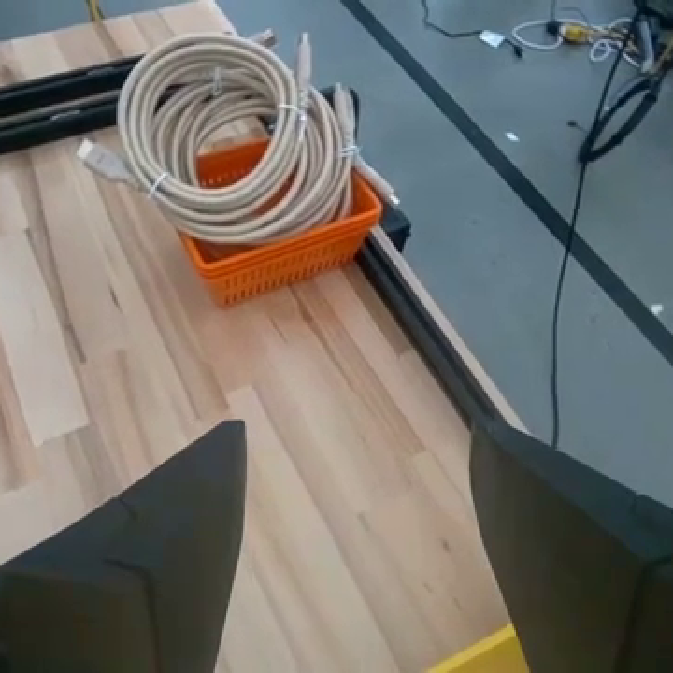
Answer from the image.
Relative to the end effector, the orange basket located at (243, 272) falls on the left.
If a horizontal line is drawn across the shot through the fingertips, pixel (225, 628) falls below it.
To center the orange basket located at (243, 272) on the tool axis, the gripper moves 0.06 metres to the left and 0.06 metres down.
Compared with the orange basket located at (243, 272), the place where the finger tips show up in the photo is lower.
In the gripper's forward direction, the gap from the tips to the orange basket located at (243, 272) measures 0.35 metres.
